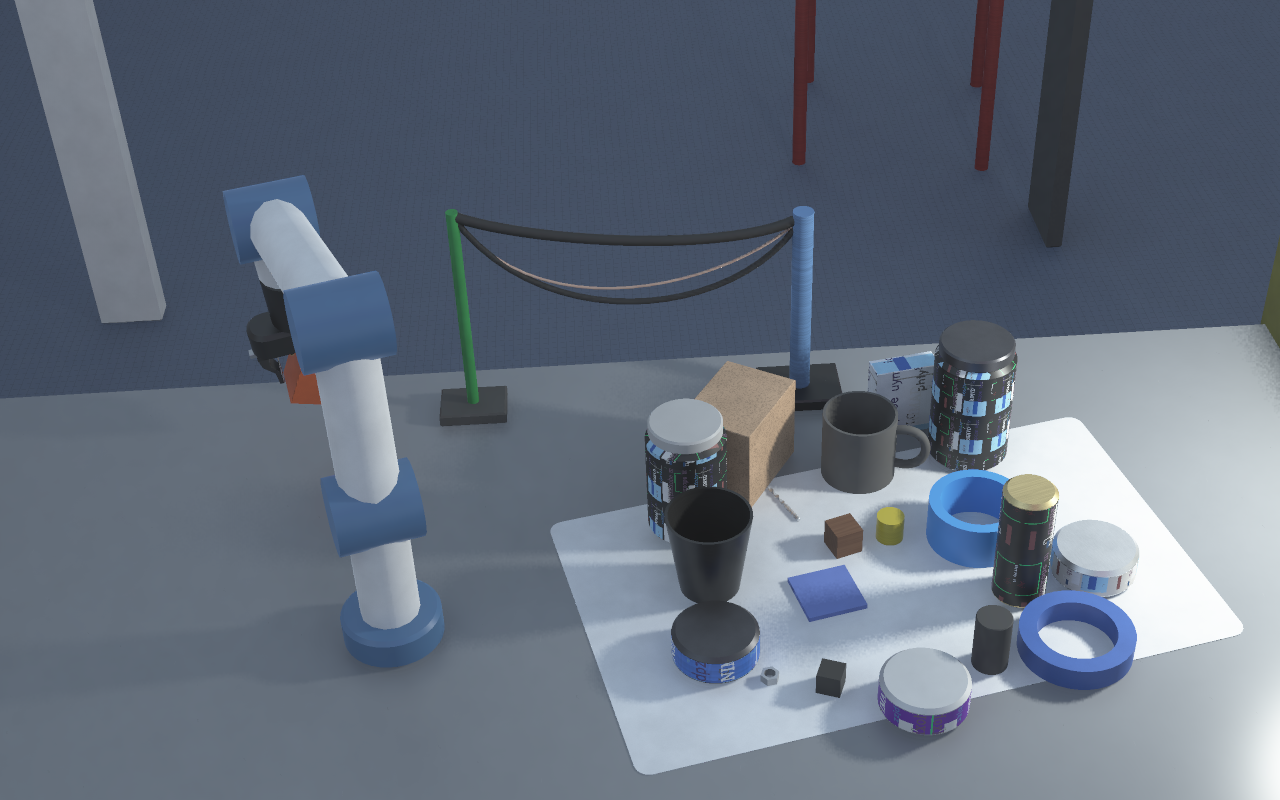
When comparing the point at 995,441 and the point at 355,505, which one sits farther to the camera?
the point at 995,441

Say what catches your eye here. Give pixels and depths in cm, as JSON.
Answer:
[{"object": "mug", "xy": [868, 453], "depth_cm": 182.6}, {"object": "can", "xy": [715, 642], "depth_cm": 164.0}]

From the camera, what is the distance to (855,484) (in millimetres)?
1851

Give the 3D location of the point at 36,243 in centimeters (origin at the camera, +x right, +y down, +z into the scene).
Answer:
(-122.2, -31.7, 350.7)

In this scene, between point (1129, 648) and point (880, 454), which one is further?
point (880, 454)

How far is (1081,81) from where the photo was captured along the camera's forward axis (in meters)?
3.143

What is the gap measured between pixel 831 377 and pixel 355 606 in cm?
63.0

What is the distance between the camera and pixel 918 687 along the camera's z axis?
158.4cm

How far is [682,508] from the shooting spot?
173.2 centimetres

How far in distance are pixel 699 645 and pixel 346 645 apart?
347mm

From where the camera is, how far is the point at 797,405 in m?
1.974

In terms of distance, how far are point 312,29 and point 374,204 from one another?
900 millimetres

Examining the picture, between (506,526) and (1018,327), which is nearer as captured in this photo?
(506,526)

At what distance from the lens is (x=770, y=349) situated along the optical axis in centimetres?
312.0

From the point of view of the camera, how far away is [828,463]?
1858 millimetres

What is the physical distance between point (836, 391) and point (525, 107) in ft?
6.843

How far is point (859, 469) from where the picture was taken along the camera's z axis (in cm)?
183.8

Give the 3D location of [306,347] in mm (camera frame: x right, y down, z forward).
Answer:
(-283, -45, 1468)
